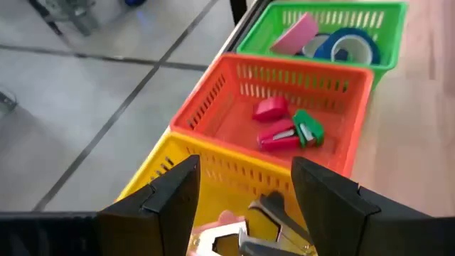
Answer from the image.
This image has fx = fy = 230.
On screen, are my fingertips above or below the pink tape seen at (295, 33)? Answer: below
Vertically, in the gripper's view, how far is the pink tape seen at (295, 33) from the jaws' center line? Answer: up 7.0 cm
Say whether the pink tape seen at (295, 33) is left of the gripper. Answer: no
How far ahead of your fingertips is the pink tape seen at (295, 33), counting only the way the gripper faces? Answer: 19.5 cm
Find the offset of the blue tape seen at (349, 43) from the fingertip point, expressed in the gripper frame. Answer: right 11.8 cm / up 5.9 cm / forward 16.5 cm
